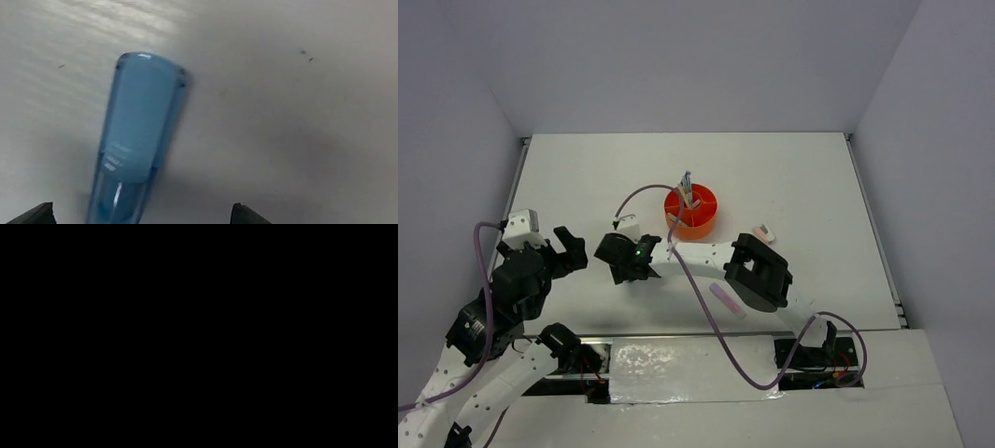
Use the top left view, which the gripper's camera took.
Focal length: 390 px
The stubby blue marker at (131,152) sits 24 mm from the gripper's fingertips.
